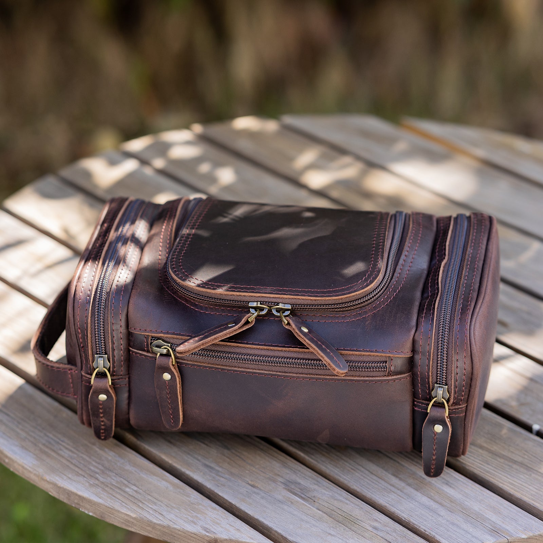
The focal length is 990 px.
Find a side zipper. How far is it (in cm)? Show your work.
Location: (441, 388)
Edge pixels: (433, 475), (461, 214)
Size in pixels = √((461 - 433)² + (475 - 214)²) = 262 px
True size ≈ 15.4 cm
Distance = focal length · true size / size in pixels = 990 · 15.4 / 262 = 58.2 cm
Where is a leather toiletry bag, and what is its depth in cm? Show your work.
Location: (280, 324)
Edge pixels: (45, 318), (495, 331)
Size in pixels = √((495 - 45)² + (331 - 318)²) = 450 px
True size ≈ 27.1 cm
Distance = focal length · true size / size in pixels = 990 · 27.1 / 450 = 59.6 cm
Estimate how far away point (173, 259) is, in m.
0.61
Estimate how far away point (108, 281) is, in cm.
60.4
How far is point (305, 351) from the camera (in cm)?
58.0
